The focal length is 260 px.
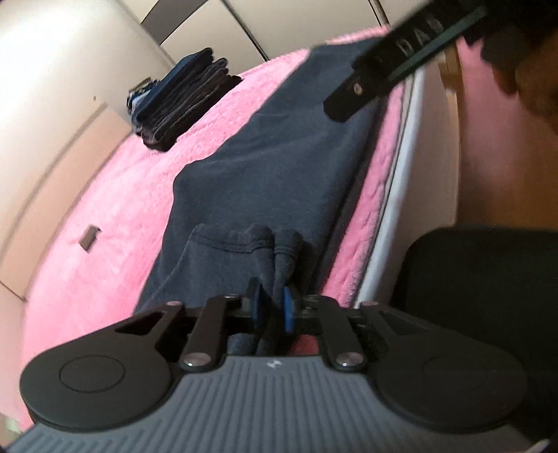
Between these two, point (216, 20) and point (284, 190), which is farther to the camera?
point (216, 20)

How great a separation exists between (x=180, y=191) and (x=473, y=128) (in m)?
1.28

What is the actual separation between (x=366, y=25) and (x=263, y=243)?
4.981 feet

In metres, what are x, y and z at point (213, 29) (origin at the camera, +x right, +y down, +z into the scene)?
(-0.445, -1.386, 1.456)

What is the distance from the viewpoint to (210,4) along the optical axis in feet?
4.13

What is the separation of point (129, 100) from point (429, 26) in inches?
75.84

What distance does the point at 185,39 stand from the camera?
1600mm

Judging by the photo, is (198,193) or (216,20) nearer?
(198,193)

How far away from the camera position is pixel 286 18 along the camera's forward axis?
123.4cm

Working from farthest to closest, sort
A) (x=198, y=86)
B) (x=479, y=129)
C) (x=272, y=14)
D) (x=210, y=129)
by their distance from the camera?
(x=272, y=14)
(x=479, y=129)
(x=198, y=86)
(x=210, y=129)

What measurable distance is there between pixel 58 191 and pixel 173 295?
175.1 centimetres

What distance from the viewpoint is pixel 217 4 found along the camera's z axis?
49.15 inches

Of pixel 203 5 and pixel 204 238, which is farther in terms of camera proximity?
pixel 203 5

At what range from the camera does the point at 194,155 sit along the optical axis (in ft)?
1.57

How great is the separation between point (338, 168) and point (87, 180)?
1815 millimetres

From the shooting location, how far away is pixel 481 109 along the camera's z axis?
3.010 ft

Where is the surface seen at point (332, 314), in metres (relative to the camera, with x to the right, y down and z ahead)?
(0.020, 0.033, 0.087)

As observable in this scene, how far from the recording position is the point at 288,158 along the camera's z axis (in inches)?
10.40

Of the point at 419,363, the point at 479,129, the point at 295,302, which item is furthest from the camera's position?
the point at 479,129

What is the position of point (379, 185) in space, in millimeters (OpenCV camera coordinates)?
(83, -29, 196)

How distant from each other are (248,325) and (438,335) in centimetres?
7.0

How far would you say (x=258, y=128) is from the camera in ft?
1.09

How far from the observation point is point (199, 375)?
0.05 metres
